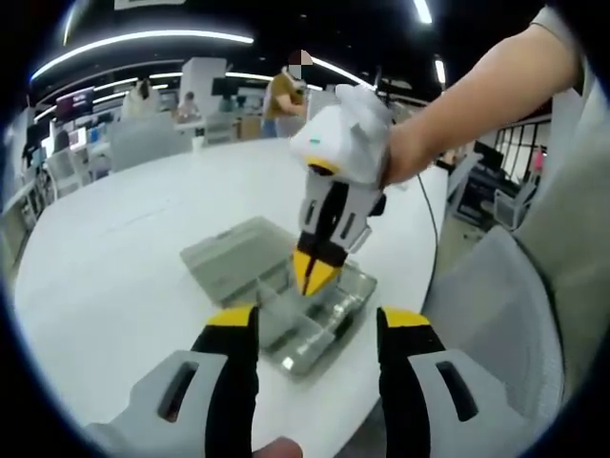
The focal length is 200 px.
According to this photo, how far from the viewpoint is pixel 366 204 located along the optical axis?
0.182 metres

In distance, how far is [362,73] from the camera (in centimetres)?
365.1

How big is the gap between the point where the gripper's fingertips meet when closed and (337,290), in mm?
175

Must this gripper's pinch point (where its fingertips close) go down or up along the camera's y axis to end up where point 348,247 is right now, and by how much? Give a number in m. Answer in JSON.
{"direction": "up", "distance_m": 0.026}

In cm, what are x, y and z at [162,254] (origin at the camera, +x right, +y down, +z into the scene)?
(-27.3, 5.9, 28.7)

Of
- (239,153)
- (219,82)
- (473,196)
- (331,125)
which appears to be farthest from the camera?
(219,82)

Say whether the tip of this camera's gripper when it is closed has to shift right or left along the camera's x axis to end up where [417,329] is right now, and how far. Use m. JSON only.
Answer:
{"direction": "right", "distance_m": 0.052}

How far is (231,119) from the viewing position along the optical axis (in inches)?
105.14

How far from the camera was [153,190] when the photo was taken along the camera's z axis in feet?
1.604

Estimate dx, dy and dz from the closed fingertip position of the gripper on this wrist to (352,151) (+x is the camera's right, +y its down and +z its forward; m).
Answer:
(0.029, -0.100, 0.009)

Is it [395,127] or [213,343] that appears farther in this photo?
[395,127]

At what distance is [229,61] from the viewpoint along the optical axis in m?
3.114

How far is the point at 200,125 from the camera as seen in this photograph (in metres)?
2.315

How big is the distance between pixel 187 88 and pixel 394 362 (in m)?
4.908

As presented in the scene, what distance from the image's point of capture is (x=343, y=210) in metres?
0.207

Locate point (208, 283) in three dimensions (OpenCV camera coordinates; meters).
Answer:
(-0.135, 0.079, 0.225)

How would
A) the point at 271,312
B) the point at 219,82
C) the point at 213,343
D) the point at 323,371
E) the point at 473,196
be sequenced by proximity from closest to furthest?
the point at 213,343 → the point at 323,371 → the point at 271,312 → the point at 473,196 → the point at 219,82

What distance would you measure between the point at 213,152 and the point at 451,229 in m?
2.655

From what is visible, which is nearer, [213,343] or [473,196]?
[213,343]

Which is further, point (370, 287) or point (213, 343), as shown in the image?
point (370, 287)

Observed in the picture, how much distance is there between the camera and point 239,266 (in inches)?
10.60

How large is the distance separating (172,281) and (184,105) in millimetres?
3648

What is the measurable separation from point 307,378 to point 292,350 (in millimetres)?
39

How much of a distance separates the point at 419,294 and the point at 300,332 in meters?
0.208

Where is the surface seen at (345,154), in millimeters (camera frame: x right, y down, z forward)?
(22, -47, 133)

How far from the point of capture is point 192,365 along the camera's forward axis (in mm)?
51

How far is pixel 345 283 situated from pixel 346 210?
0.134 m
